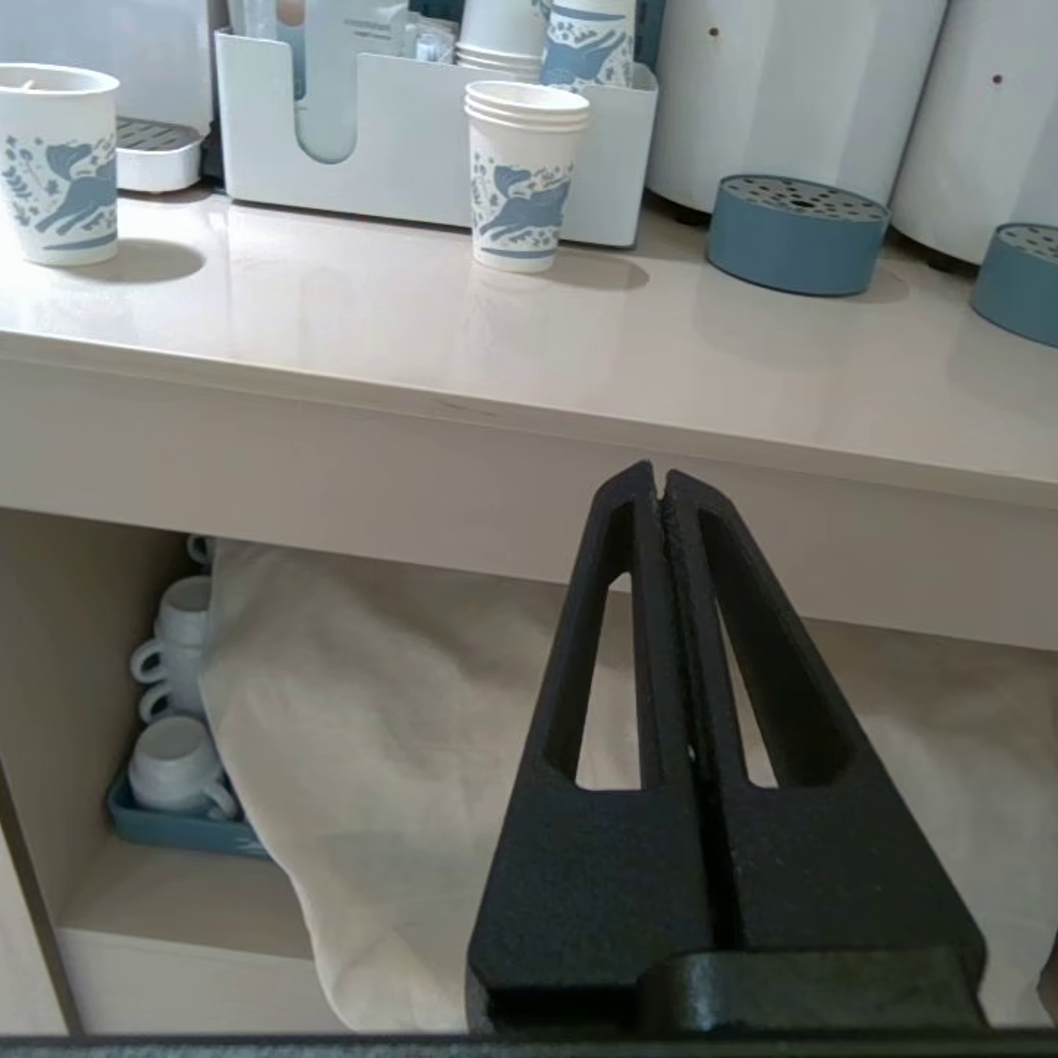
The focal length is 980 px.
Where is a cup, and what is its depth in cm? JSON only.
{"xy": [43, 108], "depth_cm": 47.2}
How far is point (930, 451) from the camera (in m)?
0.47
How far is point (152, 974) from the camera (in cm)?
75.2
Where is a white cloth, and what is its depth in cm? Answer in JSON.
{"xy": [376, 656], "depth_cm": 75.7}
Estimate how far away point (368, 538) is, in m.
0.51
